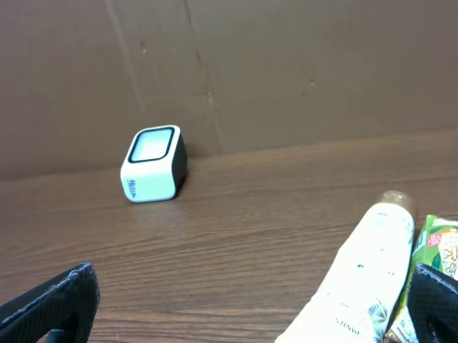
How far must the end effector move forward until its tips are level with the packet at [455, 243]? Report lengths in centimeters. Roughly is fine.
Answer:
14 centimeters
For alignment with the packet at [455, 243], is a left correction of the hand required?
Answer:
no
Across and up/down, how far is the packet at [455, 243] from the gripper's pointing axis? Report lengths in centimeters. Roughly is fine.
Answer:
17 centimeters right, then 10 centimeters down
